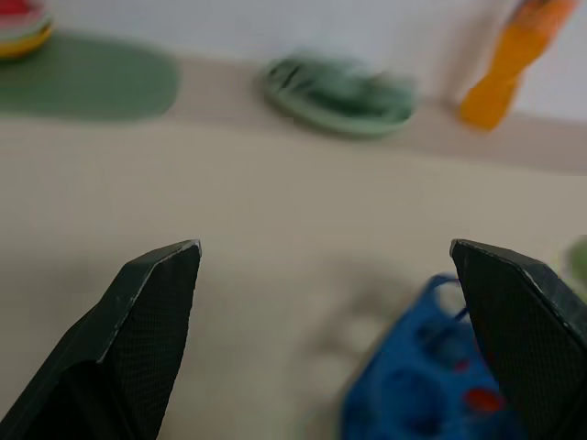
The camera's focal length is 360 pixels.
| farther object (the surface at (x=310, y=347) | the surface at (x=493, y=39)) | surface at (x=493, y=39) |
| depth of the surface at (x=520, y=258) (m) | 0.078 |
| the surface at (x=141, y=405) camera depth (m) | 0.065 |
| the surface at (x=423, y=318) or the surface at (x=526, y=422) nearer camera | surface at (x=526, y=422) |
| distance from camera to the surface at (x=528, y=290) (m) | 0.069 |
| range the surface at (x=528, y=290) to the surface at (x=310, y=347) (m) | 0.150 |
